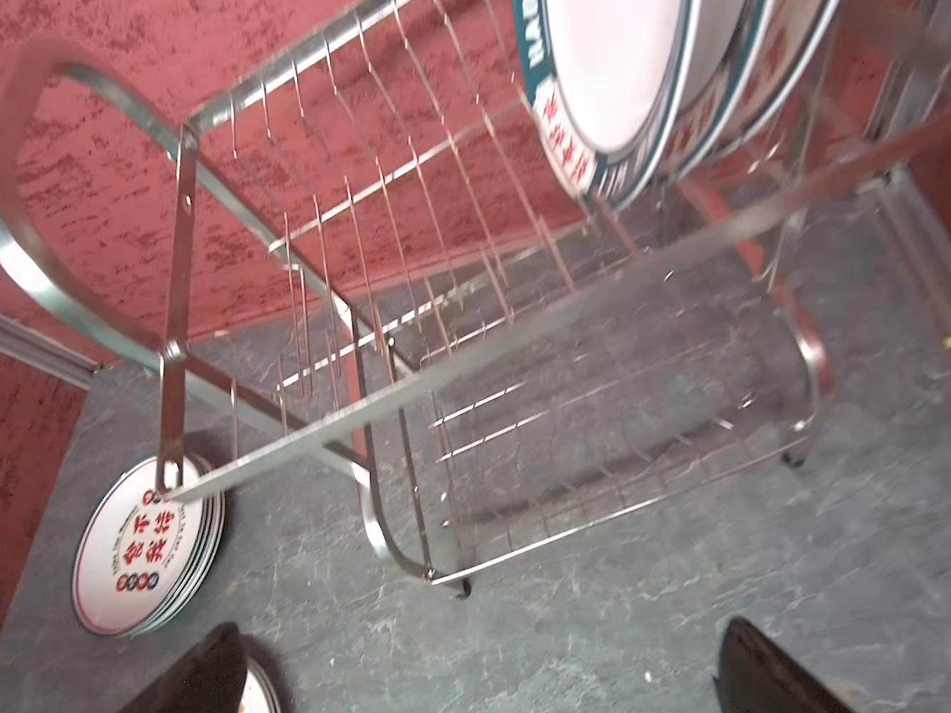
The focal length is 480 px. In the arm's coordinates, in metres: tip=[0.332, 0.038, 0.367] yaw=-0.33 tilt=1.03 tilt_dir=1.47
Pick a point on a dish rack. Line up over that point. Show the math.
Dish rack: pixel (579, 361)
Spot straight below the gripper: (637, 680)
Offset right in the picture ~ -0.015 m
Offset up in the picture ~ 0.274 m
Picture right, in the arm's axes = (cos(yaw), sin(yaw)) = (cos(-0.33), sin(-0.33)) = (0.946, -0.324)
Picture up, in the arm's axes = (-sin(yaw), cos(yaw)) = (0.324, 0.946)
Move = offset right * picture right + offset up * picture up = -0.015 * (0.946, -0.324) + 0.274 * (0.324, 0.946) = (0.075, 0.264) m
Goal = tip + move = (0.332, 0.038) + (0.075, 0.264) = (0.407, 0.302) m
Length of the move = sqrt(0.075**2 + 0.264**2) = 0.274 m
Lined up before the move (within 0.02 m)? 0.274 >= 0.02, so no
